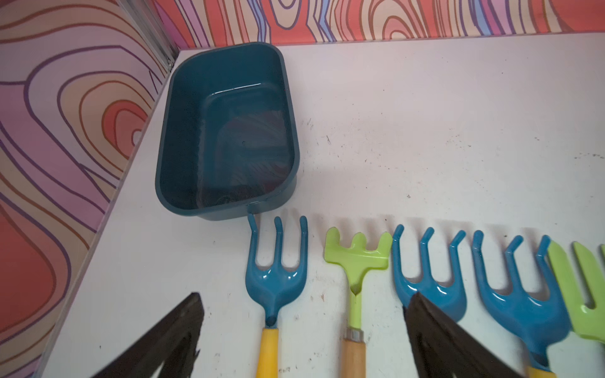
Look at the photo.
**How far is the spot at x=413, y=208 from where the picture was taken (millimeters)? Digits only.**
267

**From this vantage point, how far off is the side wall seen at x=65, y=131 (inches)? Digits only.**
11.8

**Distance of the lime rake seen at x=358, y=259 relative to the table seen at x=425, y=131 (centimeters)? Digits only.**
20.3

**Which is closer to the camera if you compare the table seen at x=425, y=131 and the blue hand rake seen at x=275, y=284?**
blue hand rake

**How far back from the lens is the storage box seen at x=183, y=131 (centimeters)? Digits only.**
30.4

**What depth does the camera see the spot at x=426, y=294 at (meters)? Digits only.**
0.224

